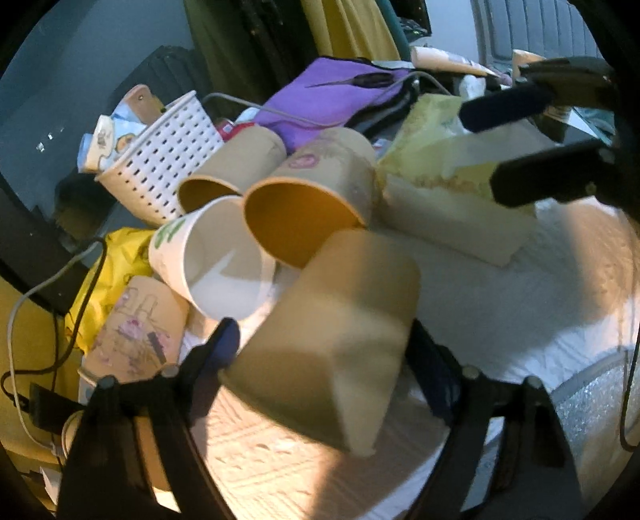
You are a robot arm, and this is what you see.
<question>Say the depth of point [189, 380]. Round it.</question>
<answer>Point [189, 380] is at a depth of 0.07 m.</answer>
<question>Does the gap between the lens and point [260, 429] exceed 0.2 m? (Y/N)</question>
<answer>N</answer>
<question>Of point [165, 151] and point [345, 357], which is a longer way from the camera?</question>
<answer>Between point [165, 151] and point [345, 357], the object deeper in the scene is point [165, 151].</answer>
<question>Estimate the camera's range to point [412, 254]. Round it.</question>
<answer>The camera sees point [412, 254] at a depth of 0.14 m.</answer>
